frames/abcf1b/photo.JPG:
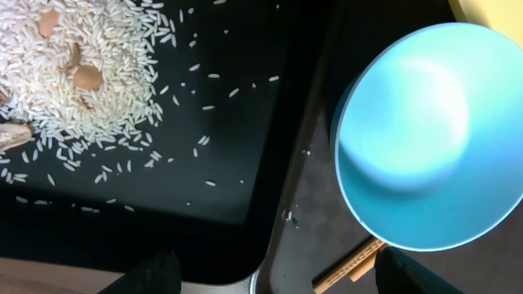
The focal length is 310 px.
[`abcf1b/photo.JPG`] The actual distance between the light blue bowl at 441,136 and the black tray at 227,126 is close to 14.2 cm.
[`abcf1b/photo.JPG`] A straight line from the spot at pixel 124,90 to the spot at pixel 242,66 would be 6.8 cm long.
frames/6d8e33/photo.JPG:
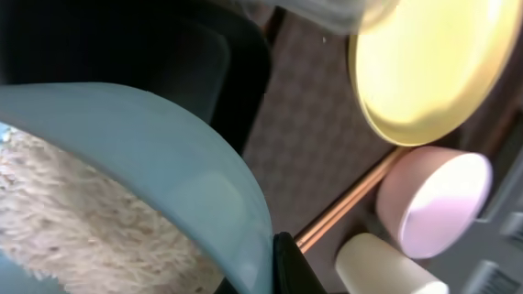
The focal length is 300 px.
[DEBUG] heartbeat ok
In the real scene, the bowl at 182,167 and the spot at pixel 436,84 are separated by 28.5 cm, point to point.
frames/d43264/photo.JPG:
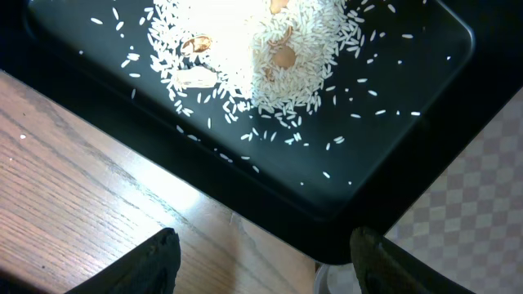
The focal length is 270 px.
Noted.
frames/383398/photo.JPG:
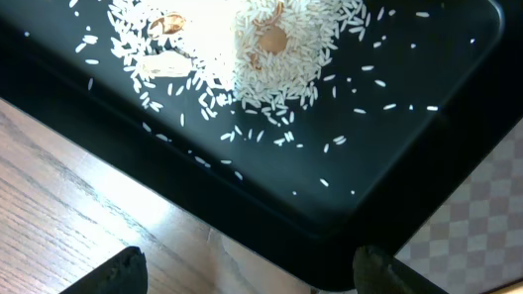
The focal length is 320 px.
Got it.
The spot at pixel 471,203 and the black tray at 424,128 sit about 6.2 cm from each other.
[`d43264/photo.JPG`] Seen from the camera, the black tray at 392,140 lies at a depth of 19.1 cm.
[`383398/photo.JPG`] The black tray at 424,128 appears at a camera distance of 19.3 cm.
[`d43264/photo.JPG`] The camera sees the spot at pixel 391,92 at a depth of 18.1 cm.
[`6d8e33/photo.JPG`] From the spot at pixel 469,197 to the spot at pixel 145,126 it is 35.1 cm.
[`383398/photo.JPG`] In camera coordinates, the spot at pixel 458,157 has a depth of 16.8 cm.
